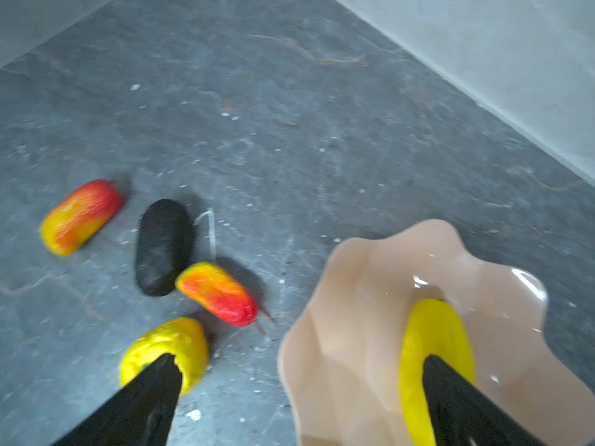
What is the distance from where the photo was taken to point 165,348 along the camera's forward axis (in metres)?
0.211

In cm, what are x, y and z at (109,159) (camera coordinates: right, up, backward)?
(-22.9, 7.4, -31.5)

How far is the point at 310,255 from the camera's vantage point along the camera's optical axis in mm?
287

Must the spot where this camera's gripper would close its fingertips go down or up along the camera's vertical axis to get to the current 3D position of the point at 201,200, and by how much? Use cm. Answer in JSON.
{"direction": "up", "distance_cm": 7.4}

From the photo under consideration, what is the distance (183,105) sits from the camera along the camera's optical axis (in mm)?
339

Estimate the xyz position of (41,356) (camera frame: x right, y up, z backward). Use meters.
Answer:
(-0.250, -0.123, -0.256)

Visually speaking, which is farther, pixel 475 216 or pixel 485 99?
pixel 485 99

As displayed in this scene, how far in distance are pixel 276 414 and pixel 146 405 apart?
0.210 meters

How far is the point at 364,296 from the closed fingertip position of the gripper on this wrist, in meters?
0.169

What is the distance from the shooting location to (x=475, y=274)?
237mm

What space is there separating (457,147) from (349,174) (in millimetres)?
161

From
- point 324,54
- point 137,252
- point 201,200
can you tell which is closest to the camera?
point 137,252

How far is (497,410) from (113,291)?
1.065 feet

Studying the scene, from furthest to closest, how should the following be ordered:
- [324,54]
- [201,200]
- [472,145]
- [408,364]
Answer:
1. [324,54]
2. [472,145]
3. [201,200]
4. [408,364]

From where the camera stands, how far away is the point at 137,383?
78 mm

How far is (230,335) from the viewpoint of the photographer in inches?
10.38

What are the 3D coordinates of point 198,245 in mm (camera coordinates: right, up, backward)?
(-112, -24, -289)

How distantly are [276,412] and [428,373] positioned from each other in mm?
210

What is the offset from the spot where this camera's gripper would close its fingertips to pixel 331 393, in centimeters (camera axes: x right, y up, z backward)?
(2.9, -9.6, -13.4)

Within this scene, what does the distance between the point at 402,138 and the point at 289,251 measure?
0.211m

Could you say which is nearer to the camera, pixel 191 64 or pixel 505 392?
pixel 505 392

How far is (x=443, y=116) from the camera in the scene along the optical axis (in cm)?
34.8

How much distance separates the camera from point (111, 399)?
0.073 meters

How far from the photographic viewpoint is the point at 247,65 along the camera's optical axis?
360 mm

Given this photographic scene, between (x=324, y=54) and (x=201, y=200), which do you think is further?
(x=324, y=54)

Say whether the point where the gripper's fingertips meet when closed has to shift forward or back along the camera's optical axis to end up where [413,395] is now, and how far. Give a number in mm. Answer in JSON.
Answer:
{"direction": "forward", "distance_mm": 114}

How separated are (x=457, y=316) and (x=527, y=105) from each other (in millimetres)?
292
